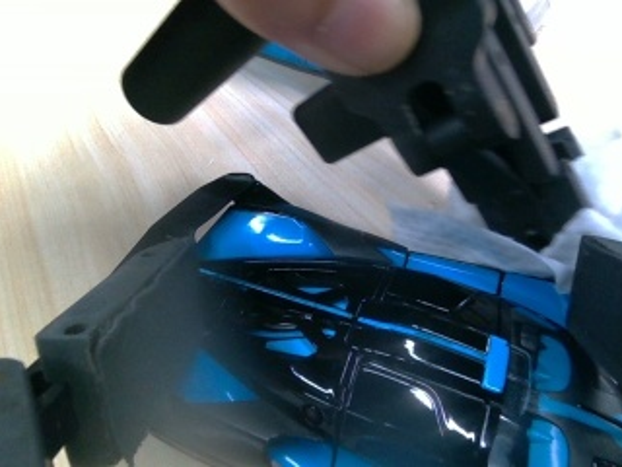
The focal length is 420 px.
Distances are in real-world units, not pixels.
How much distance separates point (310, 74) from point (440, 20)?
0.159 m

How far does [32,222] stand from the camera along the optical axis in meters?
0.169

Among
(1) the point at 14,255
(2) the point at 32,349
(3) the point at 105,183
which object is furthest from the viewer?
(3) the point at 105,183

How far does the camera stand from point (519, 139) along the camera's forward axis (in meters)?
0.080

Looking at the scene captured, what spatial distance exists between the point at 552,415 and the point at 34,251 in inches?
6.70

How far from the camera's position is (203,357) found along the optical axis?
0.088m

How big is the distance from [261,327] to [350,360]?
0.073ft

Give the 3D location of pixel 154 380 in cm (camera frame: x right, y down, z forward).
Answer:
(-2.4, 2.3, 6.9)

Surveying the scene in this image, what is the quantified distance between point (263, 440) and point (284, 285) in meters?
0.033

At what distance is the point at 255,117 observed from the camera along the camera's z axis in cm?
19.8

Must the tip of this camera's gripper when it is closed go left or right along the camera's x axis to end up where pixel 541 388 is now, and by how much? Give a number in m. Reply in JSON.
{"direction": "right", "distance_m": 0.029}

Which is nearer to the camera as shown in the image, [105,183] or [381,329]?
[381,329]

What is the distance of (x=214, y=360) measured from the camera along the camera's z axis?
0.298 ft

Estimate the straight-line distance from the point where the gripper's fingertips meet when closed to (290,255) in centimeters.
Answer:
2.4

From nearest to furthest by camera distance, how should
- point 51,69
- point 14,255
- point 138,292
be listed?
point 138,292
point 14,255
point 51,69

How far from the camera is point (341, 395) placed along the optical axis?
8.1 centimetres

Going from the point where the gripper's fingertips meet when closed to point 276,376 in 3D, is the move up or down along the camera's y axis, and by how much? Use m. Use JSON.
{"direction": "down", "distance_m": 0.023}

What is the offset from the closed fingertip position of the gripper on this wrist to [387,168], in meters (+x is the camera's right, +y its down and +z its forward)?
(0.012, -0.032, 0.055)

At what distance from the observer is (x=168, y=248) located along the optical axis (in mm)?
80

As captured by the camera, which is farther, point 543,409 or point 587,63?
point 587,63

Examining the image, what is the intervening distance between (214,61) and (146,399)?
0.098m

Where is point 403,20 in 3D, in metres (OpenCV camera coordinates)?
(0.014, -0.033, 0.064)

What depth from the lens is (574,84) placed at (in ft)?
0.617

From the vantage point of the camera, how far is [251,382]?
89 millimetres

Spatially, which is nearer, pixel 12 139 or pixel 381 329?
pixel 381 329

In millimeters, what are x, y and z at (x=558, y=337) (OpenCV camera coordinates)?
(52, 22, 84)
